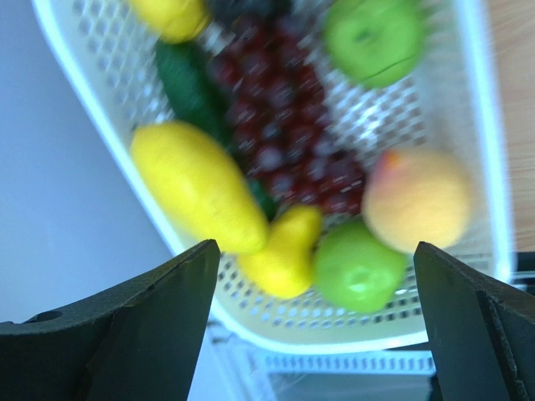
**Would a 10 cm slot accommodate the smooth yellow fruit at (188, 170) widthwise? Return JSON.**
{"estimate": true}

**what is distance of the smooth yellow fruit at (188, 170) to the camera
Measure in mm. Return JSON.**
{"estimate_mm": 239}

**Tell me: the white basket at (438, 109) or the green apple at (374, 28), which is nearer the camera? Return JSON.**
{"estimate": "green apple"}

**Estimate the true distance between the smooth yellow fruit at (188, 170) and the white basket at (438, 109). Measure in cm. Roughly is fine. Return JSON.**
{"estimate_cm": 18}

